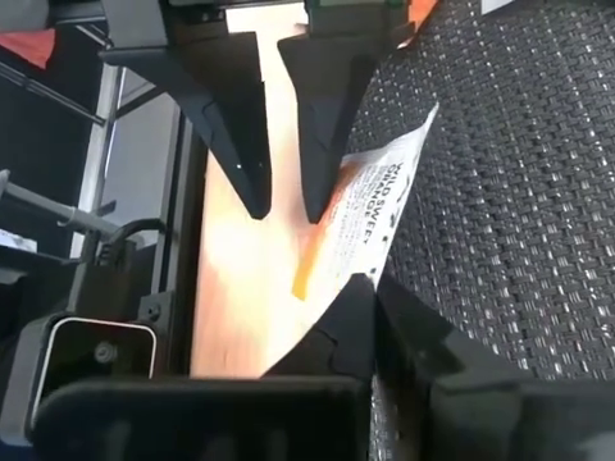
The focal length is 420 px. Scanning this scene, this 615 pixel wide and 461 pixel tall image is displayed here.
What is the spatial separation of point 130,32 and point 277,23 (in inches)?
4.59

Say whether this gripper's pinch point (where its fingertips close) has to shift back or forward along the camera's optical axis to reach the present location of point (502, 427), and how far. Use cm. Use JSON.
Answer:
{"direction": "back", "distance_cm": 6.4}

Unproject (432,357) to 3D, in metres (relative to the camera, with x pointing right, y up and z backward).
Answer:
(0.020, -0.020, -0.066)

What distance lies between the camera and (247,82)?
0.542 ft

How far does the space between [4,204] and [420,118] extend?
28.03 inches

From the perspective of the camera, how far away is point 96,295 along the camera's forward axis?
0.19m

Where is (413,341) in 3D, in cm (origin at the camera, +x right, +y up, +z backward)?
(1.9, -2.0, -7.4)

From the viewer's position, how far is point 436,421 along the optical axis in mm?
64

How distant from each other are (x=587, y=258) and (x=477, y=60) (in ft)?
0.27

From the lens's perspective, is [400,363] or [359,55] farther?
[359,55]

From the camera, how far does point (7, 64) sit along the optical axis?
1798mm

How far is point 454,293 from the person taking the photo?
5.13 inches

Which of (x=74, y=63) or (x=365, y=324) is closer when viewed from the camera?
(x=365, y=324)

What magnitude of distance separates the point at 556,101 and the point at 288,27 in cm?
14.8

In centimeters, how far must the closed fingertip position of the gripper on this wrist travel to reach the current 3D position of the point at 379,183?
4.8

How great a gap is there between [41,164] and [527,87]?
80.44 inches

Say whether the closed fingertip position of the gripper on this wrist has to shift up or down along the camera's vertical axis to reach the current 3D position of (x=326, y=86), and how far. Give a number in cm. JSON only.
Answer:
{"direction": "up", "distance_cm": 6.4}

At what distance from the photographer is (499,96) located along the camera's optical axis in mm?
142

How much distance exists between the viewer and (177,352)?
19.5 centimetres

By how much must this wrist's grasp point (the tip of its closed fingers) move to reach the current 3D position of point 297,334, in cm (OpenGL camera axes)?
(-2.1, -2.2, -5.2)

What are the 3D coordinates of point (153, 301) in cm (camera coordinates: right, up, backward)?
(-7.6, -3.5, -21.1)

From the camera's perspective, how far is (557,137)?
12.6 cm

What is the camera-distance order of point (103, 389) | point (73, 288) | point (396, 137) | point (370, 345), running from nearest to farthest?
point (103, 389) < point (370, 345) < point (396, 137) < point (73, 288)

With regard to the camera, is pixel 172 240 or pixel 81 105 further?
pixel 81 105

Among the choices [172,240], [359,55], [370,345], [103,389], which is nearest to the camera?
[103,389]

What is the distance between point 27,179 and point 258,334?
1931mm

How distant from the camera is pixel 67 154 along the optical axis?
188.7 centimetres
